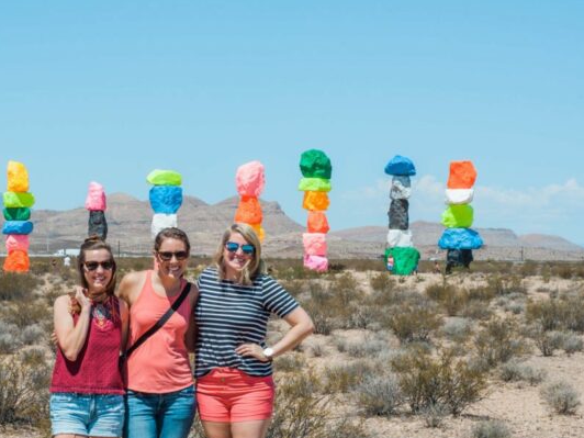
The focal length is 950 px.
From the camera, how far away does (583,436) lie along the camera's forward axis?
943 cm

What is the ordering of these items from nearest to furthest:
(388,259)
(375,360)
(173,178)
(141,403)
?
1. (141,403)
2. (375,360)
3. (173,178)
4. (388,259)

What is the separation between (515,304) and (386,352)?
9.25 metres

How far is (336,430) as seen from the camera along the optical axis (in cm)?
842

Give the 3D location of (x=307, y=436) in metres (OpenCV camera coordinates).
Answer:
(0.13, 1.79, 7.82)

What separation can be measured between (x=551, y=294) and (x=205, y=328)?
20.8 meters

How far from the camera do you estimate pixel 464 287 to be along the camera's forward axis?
2528cm

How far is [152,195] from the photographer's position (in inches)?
1045

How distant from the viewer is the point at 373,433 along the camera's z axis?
9.12m

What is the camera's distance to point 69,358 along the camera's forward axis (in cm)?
474

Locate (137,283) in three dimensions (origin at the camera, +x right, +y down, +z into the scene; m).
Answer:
(-0.81, 0.34, 4.95)

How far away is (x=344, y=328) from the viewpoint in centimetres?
1762

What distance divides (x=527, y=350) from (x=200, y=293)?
1096 centimetres

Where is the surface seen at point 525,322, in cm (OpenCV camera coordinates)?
(440, 196, 1846)

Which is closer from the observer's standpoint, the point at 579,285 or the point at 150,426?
the point at 150,426

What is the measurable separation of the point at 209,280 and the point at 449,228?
84.4ft

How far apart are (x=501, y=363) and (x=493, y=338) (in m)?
1.82

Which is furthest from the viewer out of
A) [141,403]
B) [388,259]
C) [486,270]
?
[486,270]

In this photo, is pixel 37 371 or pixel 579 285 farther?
pixel 579 285

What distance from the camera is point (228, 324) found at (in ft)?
16.1

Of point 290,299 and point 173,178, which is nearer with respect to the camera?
point 290,299

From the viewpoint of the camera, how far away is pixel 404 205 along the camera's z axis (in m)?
29.5

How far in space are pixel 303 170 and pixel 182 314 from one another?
24.6 m
